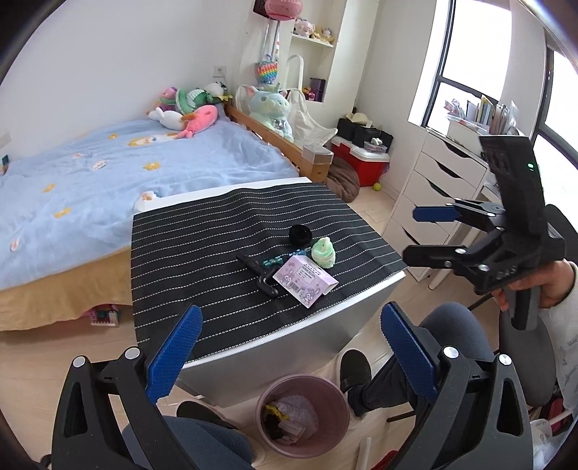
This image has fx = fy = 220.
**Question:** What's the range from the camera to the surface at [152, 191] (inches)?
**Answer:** 19.8 inches

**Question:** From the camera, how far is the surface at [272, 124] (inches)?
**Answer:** 43.5 inches

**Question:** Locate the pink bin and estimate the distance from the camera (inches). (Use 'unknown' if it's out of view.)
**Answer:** [303, 416], 19.7 inches

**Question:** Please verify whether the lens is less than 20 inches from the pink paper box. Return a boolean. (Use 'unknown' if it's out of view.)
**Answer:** true

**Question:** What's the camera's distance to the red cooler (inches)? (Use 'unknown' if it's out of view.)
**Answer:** 59.1 inches

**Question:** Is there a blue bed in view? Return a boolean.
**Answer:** true

